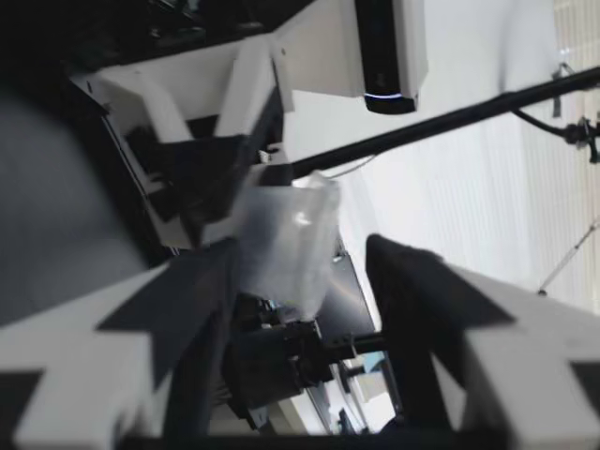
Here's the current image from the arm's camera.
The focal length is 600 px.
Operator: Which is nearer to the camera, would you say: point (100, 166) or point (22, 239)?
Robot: point (22, 239)
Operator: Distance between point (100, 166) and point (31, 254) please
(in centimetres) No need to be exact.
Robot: 18
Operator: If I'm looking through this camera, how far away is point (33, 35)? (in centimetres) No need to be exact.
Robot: 48
